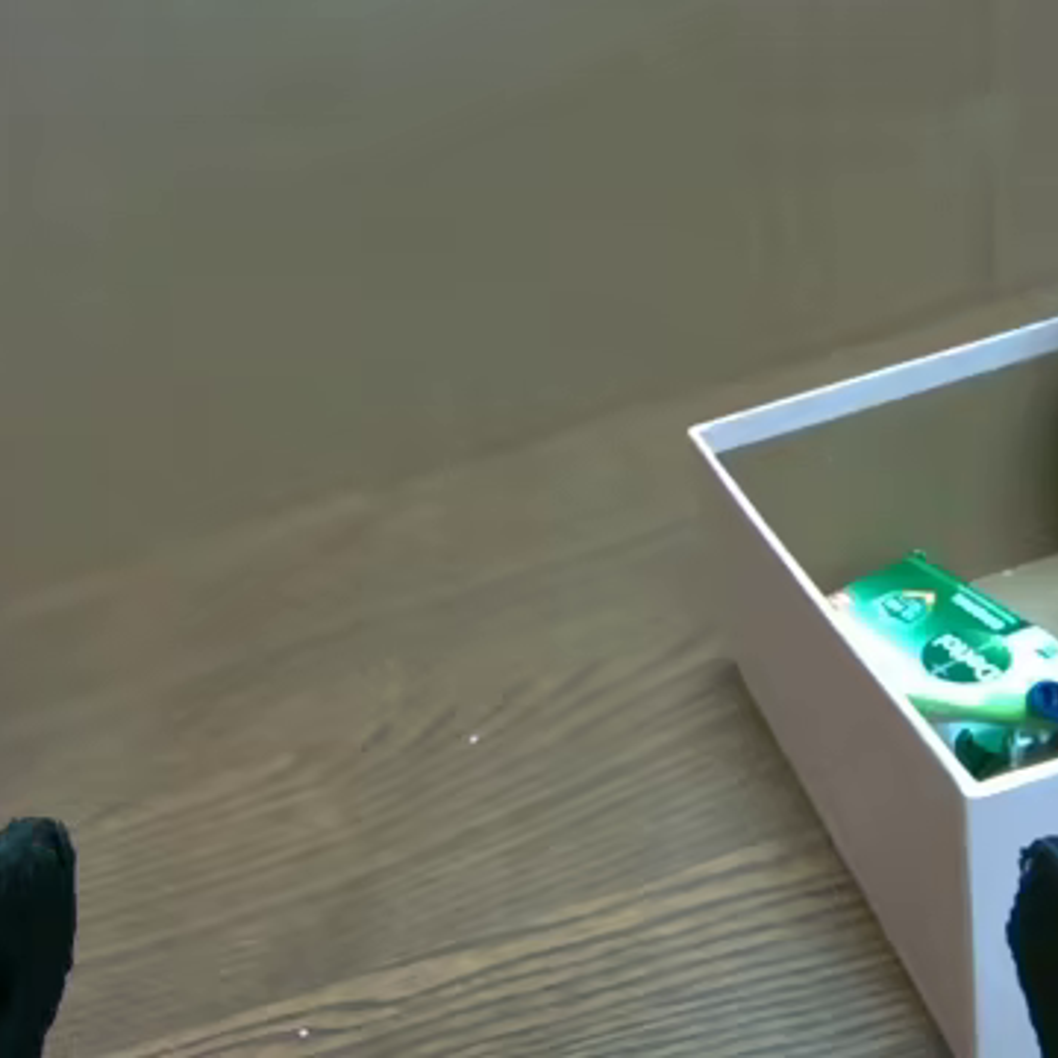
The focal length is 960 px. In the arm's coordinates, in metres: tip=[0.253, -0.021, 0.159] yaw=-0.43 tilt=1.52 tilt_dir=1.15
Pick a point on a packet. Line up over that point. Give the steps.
Packet: at (947, 636)
Going straight down, the gripper lands: below the image
Error right in the image ~ 0.104 m
Error up in the image ~ 0.194 m
Image right, in the arm's axes = (cos(yaw), sin(yaw)) = (cos(-0.43), sin(-0.43)) = (0.909, -0.417)
Image up, in the arm's axes = (-sin(yaw), cos(yaw)) = (0.417, 0.909)
Move = error right * image right + error up * image up = 0.104 * (0.909, -0.417) + 0.194 * (0.417, 0.909) = (0.175, 0.133) m
Target = tip + move = (0.253, -0.021) + (0.175, 0.133) = (0.428, 0.112) m
Length of the move = sqrt(0.175**2 + 0.133**2) = 0.220 m
Lined up already (within 0.02 m)? 0.220 >= 0.02, so no
